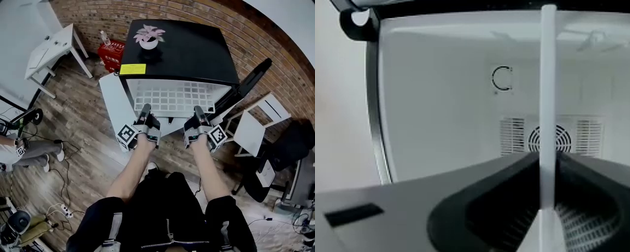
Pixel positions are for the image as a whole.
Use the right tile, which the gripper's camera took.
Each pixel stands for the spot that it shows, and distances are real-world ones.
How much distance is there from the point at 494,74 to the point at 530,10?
0.232 m

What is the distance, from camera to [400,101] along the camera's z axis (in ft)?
0.640

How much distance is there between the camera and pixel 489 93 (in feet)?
1.144

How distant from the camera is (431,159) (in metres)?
0.253

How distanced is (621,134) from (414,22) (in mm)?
359

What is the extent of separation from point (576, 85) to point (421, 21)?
10.39 inches

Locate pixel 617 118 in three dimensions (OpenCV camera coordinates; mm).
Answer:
(252, 3, 263)

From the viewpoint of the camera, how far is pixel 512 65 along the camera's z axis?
1.019 ft

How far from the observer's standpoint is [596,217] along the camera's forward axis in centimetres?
6.7

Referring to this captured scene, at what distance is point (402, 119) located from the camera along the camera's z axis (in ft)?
0.666

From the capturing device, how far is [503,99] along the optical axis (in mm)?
341

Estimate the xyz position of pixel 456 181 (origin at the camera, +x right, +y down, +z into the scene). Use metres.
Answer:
(-0.007, 0.024, 0.085)

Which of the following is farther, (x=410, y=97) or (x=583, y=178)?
(x=410, y=97)

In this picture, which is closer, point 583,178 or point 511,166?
point 583,178

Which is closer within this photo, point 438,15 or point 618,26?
point 618,26

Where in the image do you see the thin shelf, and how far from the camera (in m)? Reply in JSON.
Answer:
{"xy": [547, 108], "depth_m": 0.090}

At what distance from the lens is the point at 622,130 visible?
0.872 ft

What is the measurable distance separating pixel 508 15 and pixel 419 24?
77 millimetres
